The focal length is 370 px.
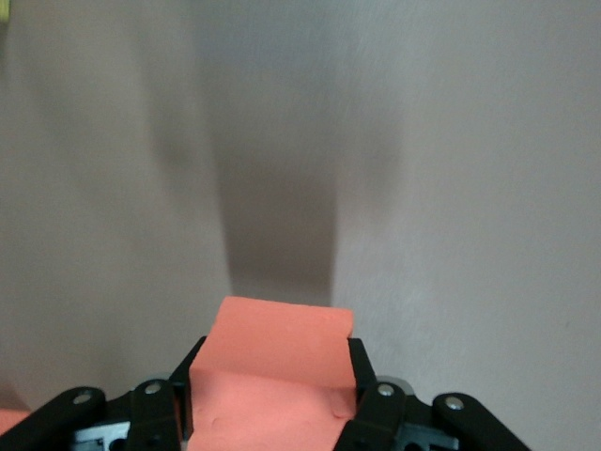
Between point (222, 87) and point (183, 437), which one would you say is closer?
point (183, 437)

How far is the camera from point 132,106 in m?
0.22

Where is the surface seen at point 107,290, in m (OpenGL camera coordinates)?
(-0.136, -0.043, -0.251)

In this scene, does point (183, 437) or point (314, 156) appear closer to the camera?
point (183, 437)

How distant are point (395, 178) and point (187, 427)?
0.16 m

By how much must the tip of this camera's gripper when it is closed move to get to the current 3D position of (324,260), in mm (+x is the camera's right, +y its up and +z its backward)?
(23, 43, -64)

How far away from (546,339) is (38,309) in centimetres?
34.5

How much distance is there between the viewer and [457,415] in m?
0.10

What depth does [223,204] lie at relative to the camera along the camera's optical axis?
0.23 m

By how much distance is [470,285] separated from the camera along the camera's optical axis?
8.72 inches

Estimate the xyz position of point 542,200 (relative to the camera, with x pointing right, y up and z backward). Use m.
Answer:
(0.136, 0.016, -0.205)

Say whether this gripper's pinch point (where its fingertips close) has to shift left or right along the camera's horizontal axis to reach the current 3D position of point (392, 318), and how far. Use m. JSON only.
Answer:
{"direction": "right", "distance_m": 0.067}

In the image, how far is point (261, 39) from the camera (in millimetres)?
202

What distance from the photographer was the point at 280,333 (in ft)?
0.47

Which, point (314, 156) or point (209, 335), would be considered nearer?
point (209, 335)

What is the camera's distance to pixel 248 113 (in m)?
0.21

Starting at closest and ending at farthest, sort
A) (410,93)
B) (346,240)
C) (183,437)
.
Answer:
(183,437), (410,93), (346,240)

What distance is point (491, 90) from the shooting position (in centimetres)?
19.5

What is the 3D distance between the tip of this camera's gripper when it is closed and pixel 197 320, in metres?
0.10

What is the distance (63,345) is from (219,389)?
0.699 ft

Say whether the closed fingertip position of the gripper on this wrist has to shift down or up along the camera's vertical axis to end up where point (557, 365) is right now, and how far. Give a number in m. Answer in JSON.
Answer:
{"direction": "down", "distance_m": 0.024}

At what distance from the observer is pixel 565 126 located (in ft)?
0.64

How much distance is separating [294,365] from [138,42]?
0.20 meters

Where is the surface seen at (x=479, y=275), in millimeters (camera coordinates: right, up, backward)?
(107, -28, -219)

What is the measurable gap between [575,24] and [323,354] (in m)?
0.20

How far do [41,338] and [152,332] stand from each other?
0.292 ft

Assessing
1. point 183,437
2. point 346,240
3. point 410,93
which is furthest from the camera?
point 346,240
